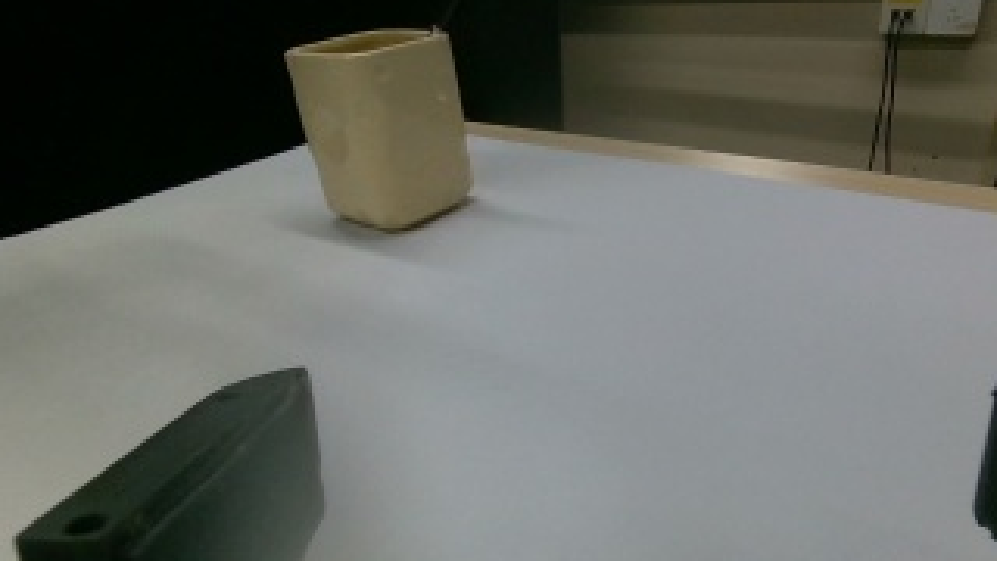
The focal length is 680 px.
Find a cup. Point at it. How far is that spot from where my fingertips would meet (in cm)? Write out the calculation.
Where the fingertips would meet: pixel (637, 384), depth ≈ 11.2 cm
Cup: pixel (378, 91), depth ≈ 38.8 cm
Ahead = object depth − fingertip depth = 38.8 − 11.2 = 27.6 cm
Right of the fingertips ≈ -12.7 cm
Down from the fingertips ≈ -15.2 cm
Total distance = √(ahead² + right² + down²) = √(27.6² + (-12.7)² + (-15.2)²) = 34.0 cm
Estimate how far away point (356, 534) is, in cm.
21.6
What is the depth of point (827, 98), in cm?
140.7
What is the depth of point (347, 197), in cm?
43.6
